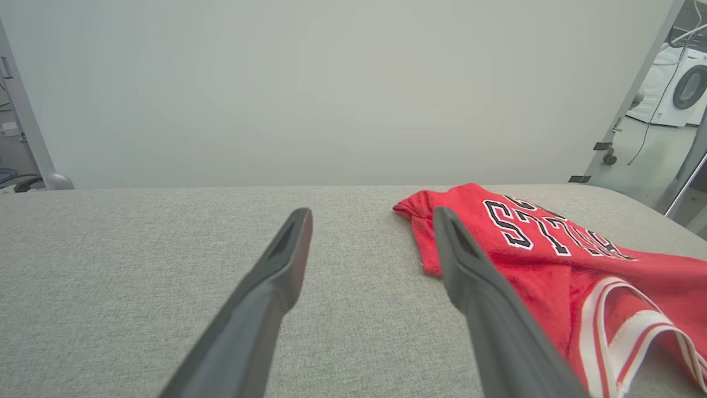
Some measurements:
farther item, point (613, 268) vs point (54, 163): point (54, 163)
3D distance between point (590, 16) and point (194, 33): 71.4 cm
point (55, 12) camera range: 45.0 cm
